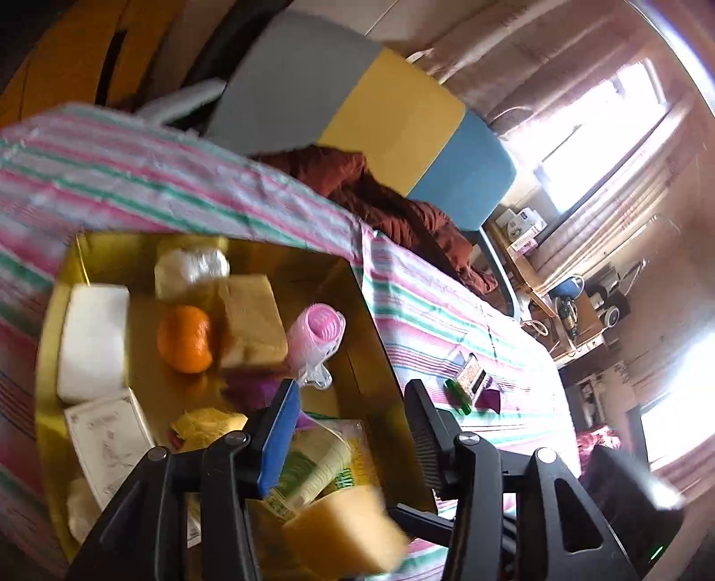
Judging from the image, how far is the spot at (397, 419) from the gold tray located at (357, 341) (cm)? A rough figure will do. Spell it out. nine centimetres
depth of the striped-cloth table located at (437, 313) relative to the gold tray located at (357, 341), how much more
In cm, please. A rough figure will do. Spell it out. eighteen centimetres
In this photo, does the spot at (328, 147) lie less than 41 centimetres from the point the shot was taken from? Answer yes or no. no
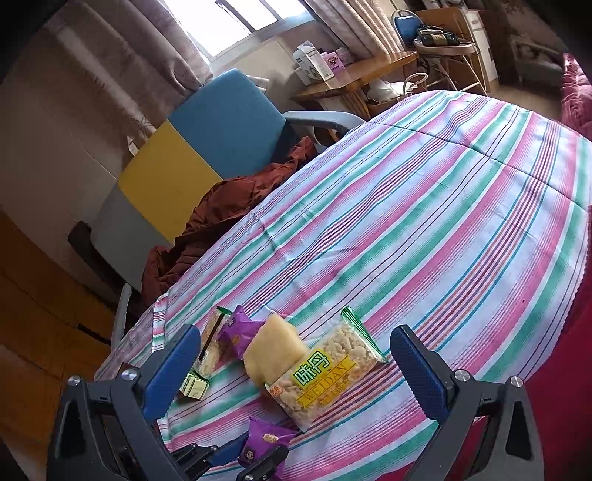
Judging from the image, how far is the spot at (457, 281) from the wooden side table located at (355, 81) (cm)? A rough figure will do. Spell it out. eighty-three centimetres
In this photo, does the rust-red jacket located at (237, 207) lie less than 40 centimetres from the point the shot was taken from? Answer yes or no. no
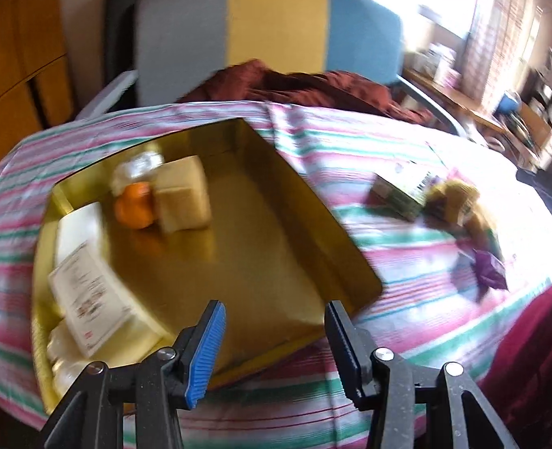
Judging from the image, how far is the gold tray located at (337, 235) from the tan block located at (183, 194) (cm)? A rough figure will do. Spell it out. fifteen centimetres
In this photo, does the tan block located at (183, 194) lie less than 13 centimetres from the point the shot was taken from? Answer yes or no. no
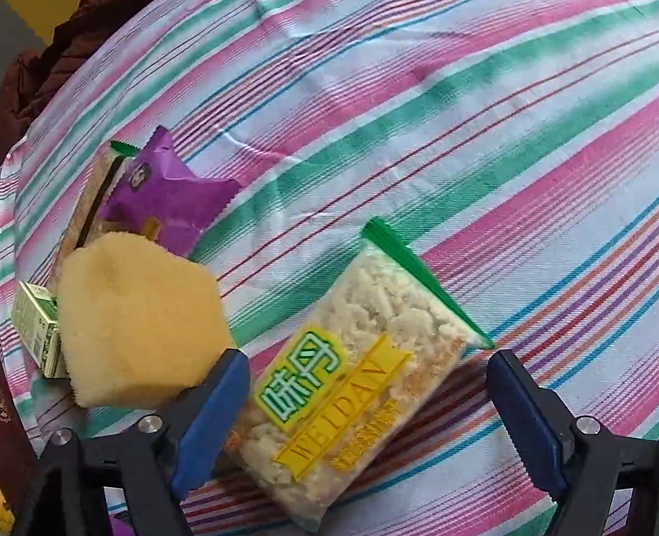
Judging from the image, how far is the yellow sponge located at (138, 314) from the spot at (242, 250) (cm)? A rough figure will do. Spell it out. six centimetres
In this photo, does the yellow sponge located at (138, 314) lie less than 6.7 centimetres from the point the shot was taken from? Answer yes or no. no
